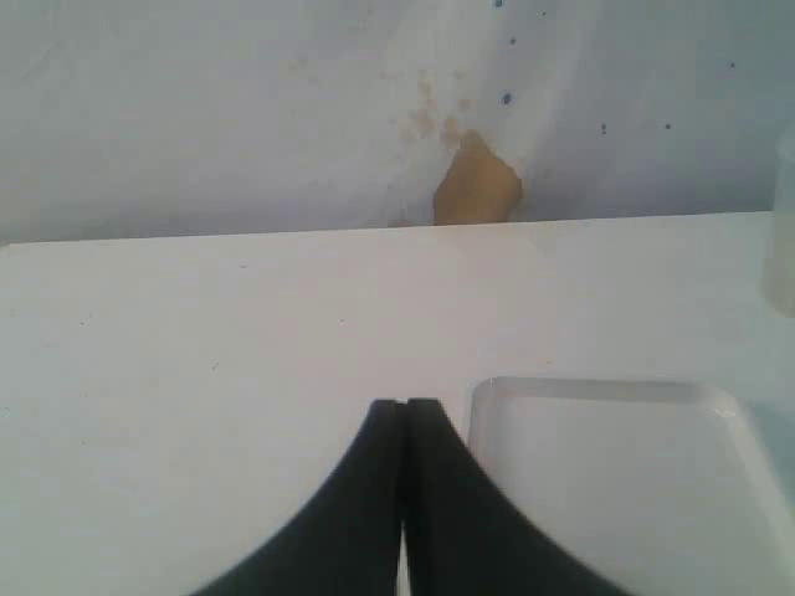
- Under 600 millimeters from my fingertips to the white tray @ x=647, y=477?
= yes
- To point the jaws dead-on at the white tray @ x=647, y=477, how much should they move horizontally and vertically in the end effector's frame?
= 144 millimeters right; 165 millimeters down
